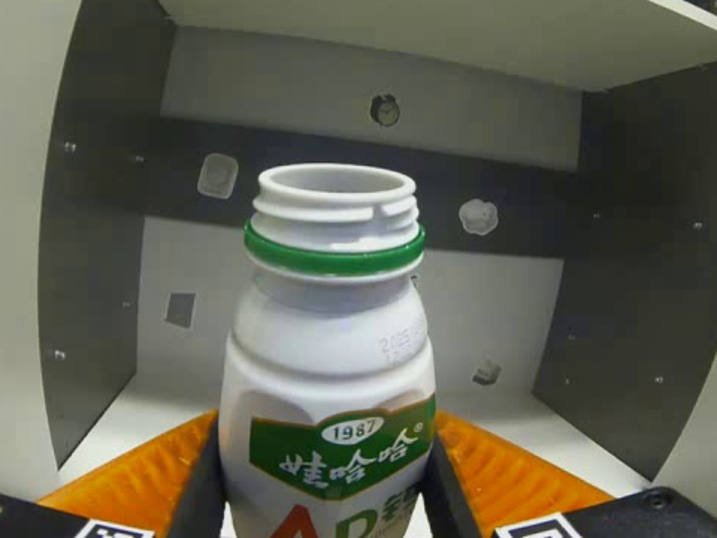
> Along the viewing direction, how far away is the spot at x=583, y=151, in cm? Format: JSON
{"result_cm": 54.1}
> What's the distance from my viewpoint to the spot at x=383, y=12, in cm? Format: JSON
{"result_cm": 36.4}
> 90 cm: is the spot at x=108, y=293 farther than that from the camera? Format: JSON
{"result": false}
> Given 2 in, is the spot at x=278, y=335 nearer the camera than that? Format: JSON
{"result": false}
